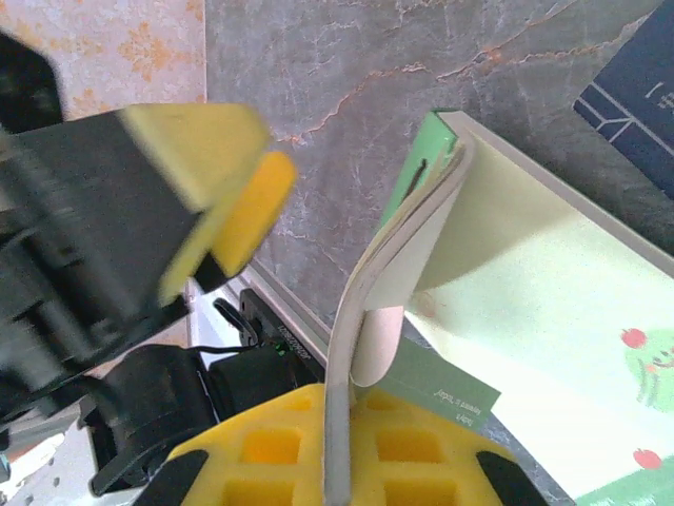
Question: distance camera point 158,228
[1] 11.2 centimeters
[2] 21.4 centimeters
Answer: 1

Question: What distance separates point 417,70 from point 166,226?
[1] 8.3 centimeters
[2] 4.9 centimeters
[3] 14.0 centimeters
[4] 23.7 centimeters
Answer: 3

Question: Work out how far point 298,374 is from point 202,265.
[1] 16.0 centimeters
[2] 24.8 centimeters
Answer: 1

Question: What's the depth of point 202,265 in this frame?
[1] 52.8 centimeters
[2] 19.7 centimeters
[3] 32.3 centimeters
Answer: 2

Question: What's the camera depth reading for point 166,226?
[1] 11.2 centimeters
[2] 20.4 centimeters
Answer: 1

